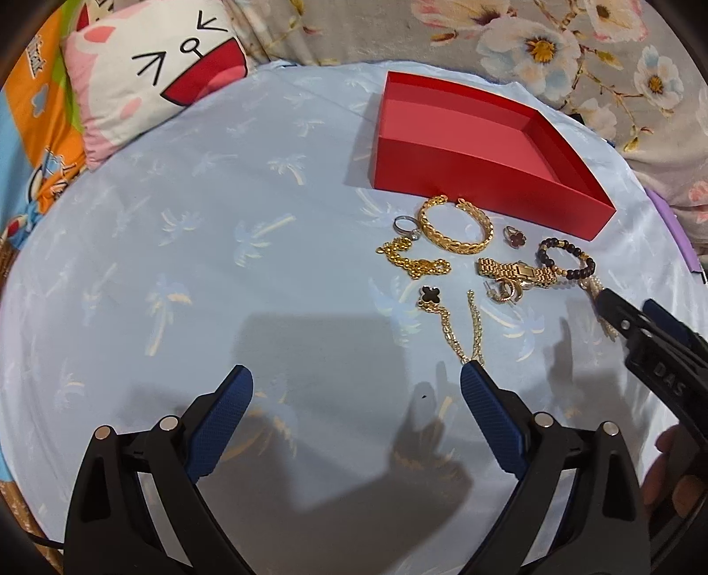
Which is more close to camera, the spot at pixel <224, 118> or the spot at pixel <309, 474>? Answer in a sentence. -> Comparing the spot at pixel <224, 118> with the spot at pixel <309, 474>, the nearer to the camera is the spot at pixel <309, 474>.
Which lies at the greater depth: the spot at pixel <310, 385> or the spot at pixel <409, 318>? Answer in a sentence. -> Checking the spot at pixel <310, 385> against the spot at pixel <409, 318>, the farther from the camera turns out to be the spot at pixel <409, 318>.
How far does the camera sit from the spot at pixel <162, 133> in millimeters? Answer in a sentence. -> Relative to the camera, the spot at pixel <162, 133> sits at a depth of 291 millimetres.
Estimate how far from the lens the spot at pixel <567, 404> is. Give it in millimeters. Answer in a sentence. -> The range from the camera to the spot at pixel <567, 404> is 121 millimetres.
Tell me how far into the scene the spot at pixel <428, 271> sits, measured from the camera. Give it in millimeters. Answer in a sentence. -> Judging by eye, the spot at pixel <428, 271> is 169 millimetres from the camera.
